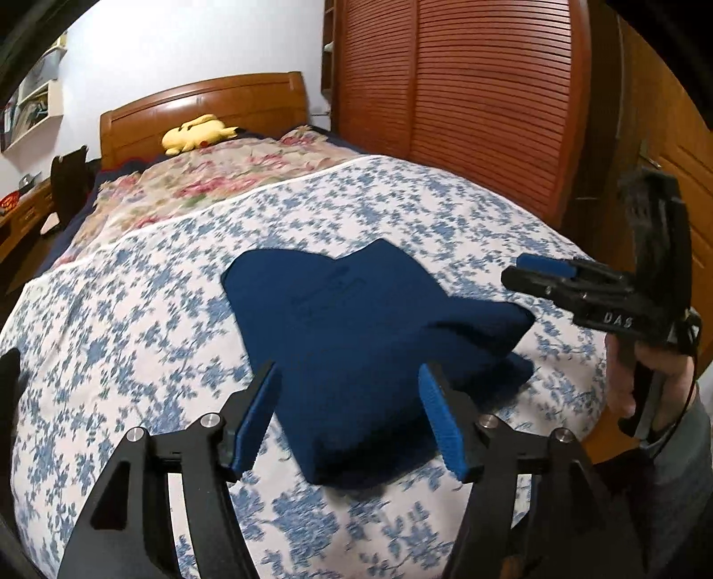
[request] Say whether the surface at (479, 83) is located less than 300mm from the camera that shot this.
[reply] No.
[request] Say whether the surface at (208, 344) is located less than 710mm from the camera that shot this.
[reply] Yes.
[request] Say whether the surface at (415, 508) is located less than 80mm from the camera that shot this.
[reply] No.
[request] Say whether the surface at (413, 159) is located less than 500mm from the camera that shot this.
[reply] No.
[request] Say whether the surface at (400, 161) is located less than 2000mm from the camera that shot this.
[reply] Yes.
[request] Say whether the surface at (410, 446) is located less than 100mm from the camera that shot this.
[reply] No.
